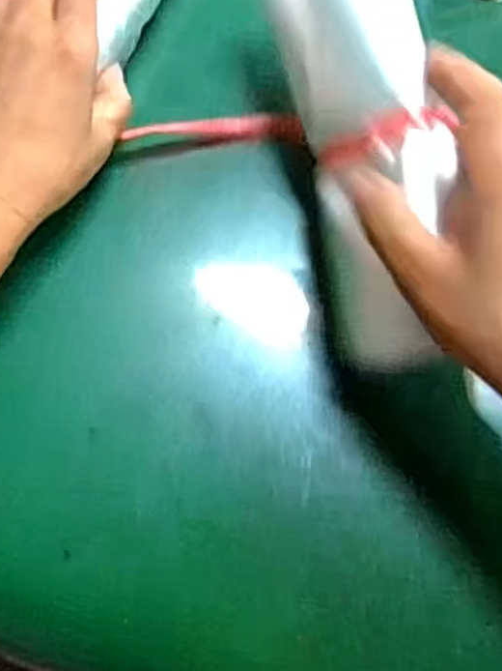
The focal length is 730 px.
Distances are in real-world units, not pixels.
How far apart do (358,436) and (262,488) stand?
5.3cm

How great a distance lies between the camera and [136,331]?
35.5 centimetres

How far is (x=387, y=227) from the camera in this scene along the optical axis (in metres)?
0.293

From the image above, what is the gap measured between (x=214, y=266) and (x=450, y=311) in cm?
13.6

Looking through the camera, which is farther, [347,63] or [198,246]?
[198,246]

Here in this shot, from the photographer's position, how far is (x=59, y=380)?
0.343 meters

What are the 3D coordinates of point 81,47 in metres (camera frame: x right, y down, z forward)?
(-0.074, -0.125, 0.311)

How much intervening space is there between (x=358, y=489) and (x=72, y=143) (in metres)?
0.202

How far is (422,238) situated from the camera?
11.24 inches

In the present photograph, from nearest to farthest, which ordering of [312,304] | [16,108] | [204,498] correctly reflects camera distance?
[16,108] < [204,498] < [312,304]

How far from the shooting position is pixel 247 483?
1.111 feet

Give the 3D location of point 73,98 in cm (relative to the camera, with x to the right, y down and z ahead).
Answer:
(-7.7, -10.3, 31.0)

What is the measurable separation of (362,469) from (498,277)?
0.117 m

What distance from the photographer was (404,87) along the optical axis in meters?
0.318

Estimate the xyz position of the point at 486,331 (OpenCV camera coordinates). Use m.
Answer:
(0.082, -0.001, 0.273)

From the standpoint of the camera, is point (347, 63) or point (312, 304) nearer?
point (347, 63)

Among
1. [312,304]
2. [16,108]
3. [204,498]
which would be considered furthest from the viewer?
[312,304]

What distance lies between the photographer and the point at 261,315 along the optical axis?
0.370 m

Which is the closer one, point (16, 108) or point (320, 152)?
point (16, 108)

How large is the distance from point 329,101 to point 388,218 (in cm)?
7.2

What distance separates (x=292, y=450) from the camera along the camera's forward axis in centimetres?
34.6

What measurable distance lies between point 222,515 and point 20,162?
0.182 metres

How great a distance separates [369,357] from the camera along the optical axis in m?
0.340
